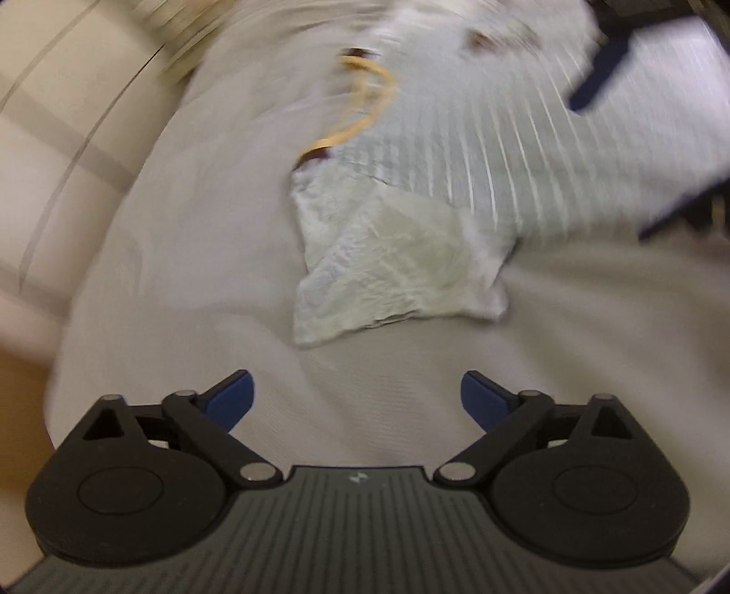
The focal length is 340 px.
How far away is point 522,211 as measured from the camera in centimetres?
24.5

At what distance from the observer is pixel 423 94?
359 mm

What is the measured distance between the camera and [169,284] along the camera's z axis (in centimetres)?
45.3

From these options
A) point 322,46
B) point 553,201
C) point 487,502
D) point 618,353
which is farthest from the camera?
point 322,46

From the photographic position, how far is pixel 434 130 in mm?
326

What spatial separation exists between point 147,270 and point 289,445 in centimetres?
43.4

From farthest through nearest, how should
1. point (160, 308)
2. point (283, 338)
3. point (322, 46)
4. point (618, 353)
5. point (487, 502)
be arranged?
point (322, 46), point (160, 308), point (283, 338), point (618, 353), point (487, 502)

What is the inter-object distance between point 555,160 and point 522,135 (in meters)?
0.046

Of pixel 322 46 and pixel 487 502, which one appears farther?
pixel 322 46

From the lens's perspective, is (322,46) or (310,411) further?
(322,46)

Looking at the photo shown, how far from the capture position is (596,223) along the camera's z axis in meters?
0.207

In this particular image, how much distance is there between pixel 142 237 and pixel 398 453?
2.111 feet

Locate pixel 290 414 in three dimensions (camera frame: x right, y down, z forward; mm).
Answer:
(-62, 98, 280)

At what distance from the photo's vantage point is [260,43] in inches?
28.88

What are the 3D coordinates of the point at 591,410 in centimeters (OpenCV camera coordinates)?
(6.6, 3.2, 7.8)

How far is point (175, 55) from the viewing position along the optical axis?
1.652m

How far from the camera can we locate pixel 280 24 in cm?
68.7

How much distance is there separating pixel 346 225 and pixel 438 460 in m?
0.229

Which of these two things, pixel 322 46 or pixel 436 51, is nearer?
pixel 436 51

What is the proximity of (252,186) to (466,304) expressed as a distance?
1.149ft

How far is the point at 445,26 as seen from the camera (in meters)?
0.404

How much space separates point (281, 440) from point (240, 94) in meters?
0.748

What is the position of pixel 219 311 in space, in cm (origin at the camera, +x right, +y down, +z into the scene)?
(-16.7, 1.2, 37.6)
